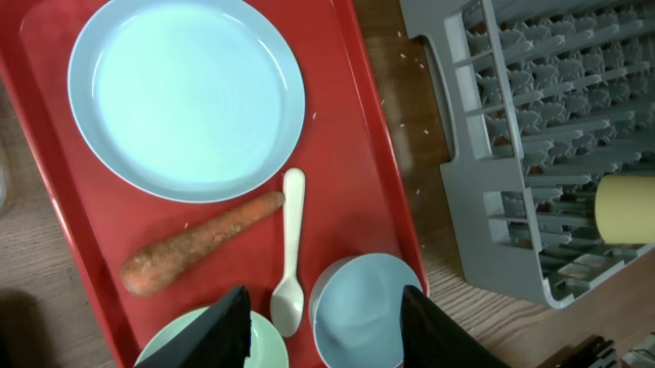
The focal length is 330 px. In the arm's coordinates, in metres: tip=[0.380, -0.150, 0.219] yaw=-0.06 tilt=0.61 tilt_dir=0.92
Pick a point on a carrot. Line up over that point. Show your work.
Carrot: at (150, 270)
Where the gripper would land: (239, 231)
Gap right in the picture ≈ -0.066 m
Gap up in the picture ≈ -0.027 m
Picture right, in the arm's axes = (cos(yaw), sin(yaw)) = (cos(-0.06), sin(-0.06)) = (0.998, -0.060)
Picture up, in the arm's axes = (-sin(yaw), cos(yaw)) = (0.060, 0.998)
Move = gap right * picture right + gap up * picture up = -0.066 * (0.998, -0.060) + (-0.027) * (0.060, 0.998) = (-0.067, -0.023) m
Goal = tip + move = (0.380, -0.150) + (-0.067, -0.023) = (0.313, -0.173) m
Distance to move = sqrt((-0.067)^2 + (-0.023)^2) = 0.071 m
Already lined up (within 0.02 m)? 0.071 >= 0.02, so no
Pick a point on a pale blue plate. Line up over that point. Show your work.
Pale blue plate: at (187, 91)
Where the gripper would land: (239, 231)
Gap right in the picture ≈ -0.045 m
Gap up in the picture ≈ 0.121 m
Picture right, in the arm's axes = (cos(yaw), sin(yaw)) = (cos(-0.06), sin(-0.06)) = (0.998, -0.060)
Picture up, in the arm's axes = (-sin(yaw), cos(yaw)) = (0.060, 0.998)
Move = gap right * picture right + gap up * picture up = -0.045 * (0.998, -0.060) + 0.121 * (0.060, 0.998) = (-0.038, 0.123) m
Goal = tip + move = (0.380, -0.150) + (-0.038, 0.123) = (0.342, -0.027) m
Distance to move = sqrt((-0.038)^2 + 0.123^2) = 0.129 m
Already lined up (within 0.02 m)? 0.129 >= 0.02, so no
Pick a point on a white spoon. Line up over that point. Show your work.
White spoon: at (288, 301)
Where the gripper would land: (239, 231)
Gap right in the picture ≈ 0.049 m
Gap up in the picture ≈ -0.070 m
Picture right, in the arm's axes = (cos(yaw), sin(yaw)) = (cos(-0.06), sin(-0.06)) = (0.998, -0.060)
Picture up, in the arm's axes = (-sin(yaw), cos(yaw)) = (0.060, 0.998)
Move = gap right * picture right + gap up * picture up = 0.049 * (0.998, -0.060) + (-0.070) * (0.060, 0.998) = (0.045, -0.073) m
Goal = tip + move = (0.380, -0.150) + (0.045, -0.073) = (0.425, -0.223) m
Distance to move = sqrt(0.045^2 + (-0.073)^2) = 0.086 m
Already lined up (within 0.02 m)? 0.086 >= 0.02, so no
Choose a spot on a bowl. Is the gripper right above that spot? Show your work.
Bowl: at (355, 297)
Where the gripper would land: (239, 231)
Gap right in the picture ≈ 0.119 m
Gap up in the picture ≈ -0.072 m
Picture right, in the arm's axes = (cos(yaw), sin(yaw)) = (cos(-0.06), sin(-0.06)) = (0.998, -0.060)
Picture up, in the arm's axes = (-sin(yaw), cos(yaw)) = (0.060, 0.998)
Move = gap right * picture right + gap up * picture up = 0.119 * (0.998, -0.060) + (-0.072) * (0.060, 0.998) = (0.114, -0.079) m
Goal = tip + move = (0.380, -0.150) + (0.114, -0.079) = (0.494, -0.229) m
Distance to move = sqrt(0.114^2 + (-0.079)^2) = 0.139 m
Lined up (within 0.02 m)? 0.139 >= 0.02, so no
